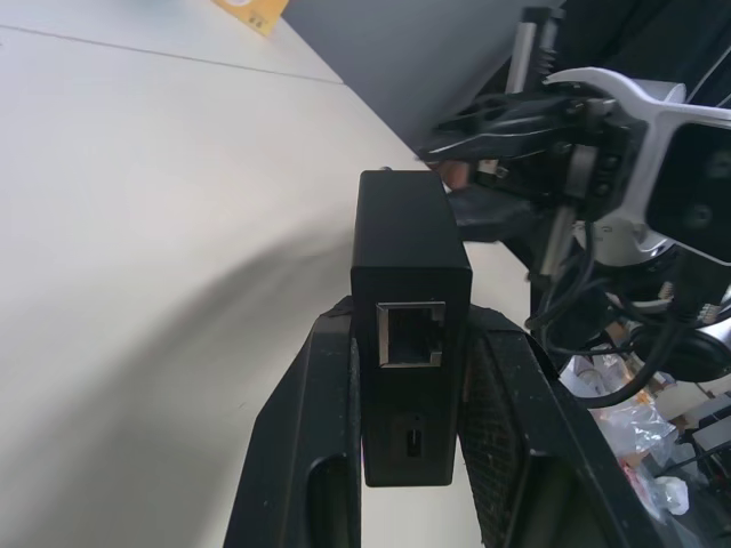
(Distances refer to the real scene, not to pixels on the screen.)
- How far is point 160,59 from point 612,199?
- Around 12.4 inches.
- Is point 486,481 or is point 537,123 the farther one from the camera?
- Point 537,123.
- Find which of point 612,199 and point 160,59 lies farther from the camera.
- Point 160,59.
- How far is point 428,282 from where the picture was taken?
- Around 3.0 inches.
- Compute the norm of the vector from point 537,123 to point 564,416.
- Around 4.7 inches.
- Need the closer of point 564,416 and point 89,361 to the camera.
- Point 564,416.
- how far is point 428,282 from point 89,361 in real life
- Around 5.2 inches.
